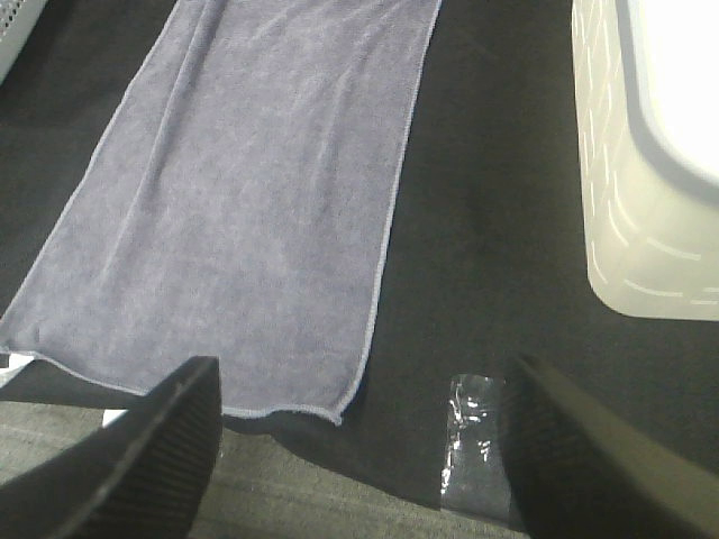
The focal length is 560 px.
(1) How far away from the viewer does the spot at (120, 367) sit (millimetres)? Answer in JSON.
Solution: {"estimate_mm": 453}
(2) What is the depth value of the spot at (607, 380) (millimetres)? Answer in JSON.
Solution: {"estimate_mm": 396}
(3) Tell me how far into the scene the spot at (593, 275) sits, measured from the camera. Answer in millimetres. Answer in JSON.
Solution: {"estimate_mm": 405}
